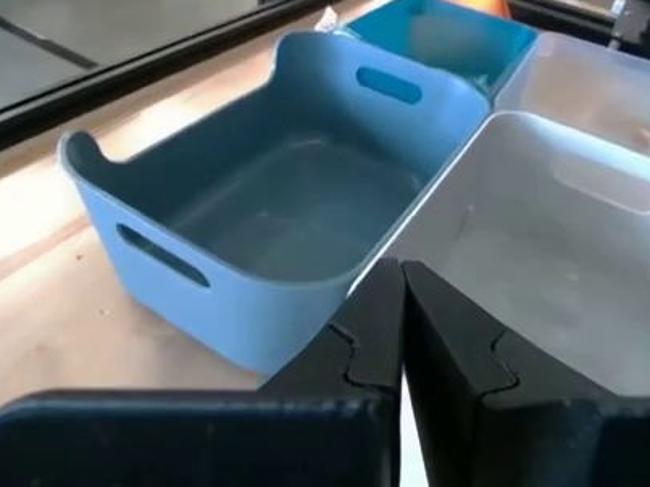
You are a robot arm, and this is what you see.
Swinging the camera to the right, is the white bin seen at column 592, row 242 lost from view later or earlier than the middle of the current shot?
Later.
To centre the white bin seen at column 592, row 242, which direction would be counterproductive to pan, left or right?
Left.
